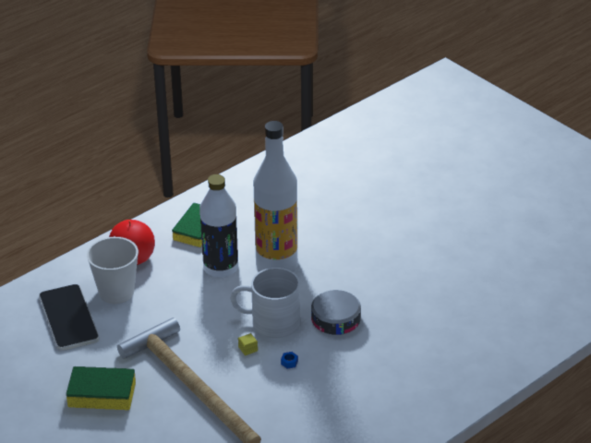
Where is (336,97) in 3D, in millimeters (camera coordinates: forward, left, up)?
(4676, -122, 369)

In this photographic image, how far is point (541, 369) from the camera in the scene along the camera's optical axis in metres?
2.602

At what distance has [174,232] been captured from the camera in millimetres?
2857

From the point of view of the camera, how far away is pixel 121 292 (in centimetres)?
272.0

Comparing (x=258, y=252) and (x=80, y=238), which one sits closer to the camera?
(x=258, y=252)

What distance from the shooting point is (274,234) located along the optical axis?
8.959 ft

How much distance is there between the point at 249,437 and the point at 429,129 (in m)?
0.925

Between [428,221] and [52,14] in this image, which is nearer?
[428,221]

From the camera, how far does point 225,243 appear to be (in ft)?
9.009

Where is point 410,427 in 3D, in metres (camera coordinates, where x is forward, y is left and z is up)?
(2.501, -0.183, -0.328)

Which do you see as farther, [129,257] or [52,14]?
[52,14]

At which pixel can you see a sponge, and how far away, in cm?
[101,388], 253.3 cm

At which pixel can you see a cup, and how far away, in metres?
[114, 268], 2.769 metres

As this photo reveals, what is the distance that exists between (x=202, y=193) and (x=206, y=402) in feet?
1.881

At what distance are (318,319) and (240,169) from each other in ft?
1.594

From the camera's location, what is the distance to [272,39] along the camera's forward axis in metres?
4.072

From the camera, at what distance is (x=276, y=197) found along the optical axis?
2.679 m

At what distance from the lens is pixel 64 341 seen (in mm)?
2654

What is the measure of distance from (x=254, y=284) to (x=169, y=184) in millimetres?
1651
